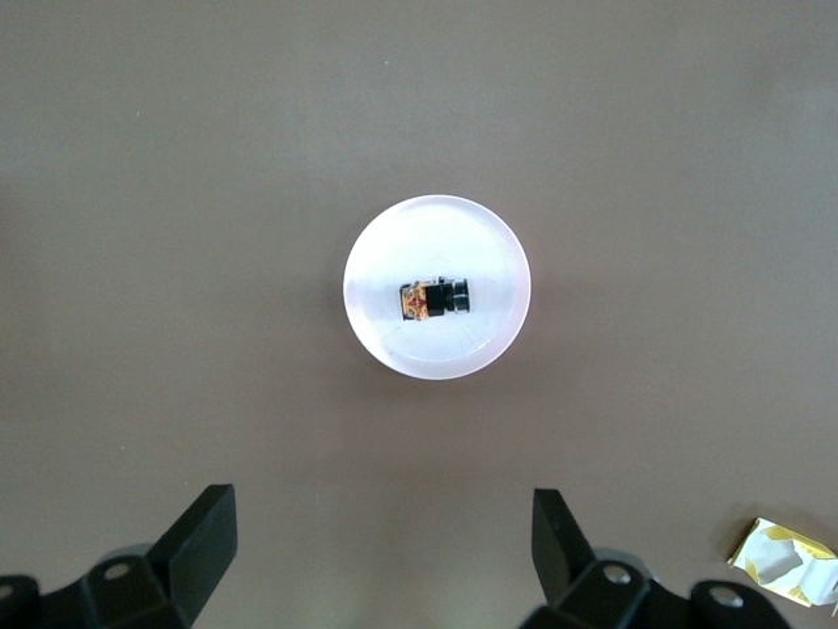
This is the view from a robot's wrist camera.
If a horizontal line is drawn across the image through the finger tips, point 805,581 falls below it.
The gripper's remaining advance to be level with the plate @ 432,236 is 35 cm.
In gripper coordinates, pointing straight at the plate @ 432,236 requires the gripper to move up.
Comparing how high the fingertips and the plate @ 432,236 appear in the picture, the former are lower.
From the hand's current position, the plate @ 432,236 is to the right.
